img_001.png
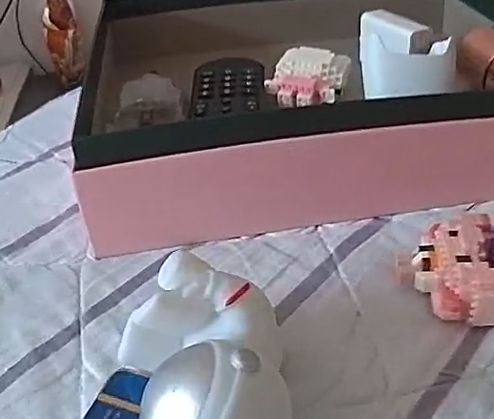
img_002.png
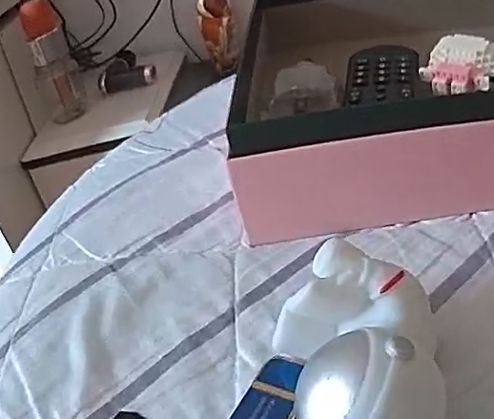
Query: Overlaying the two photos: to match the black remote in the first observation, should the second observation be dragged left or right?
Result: left
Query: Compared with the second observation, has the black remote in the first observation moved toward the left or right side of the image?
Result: left
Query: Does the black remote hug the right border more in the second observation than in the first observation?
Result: yes
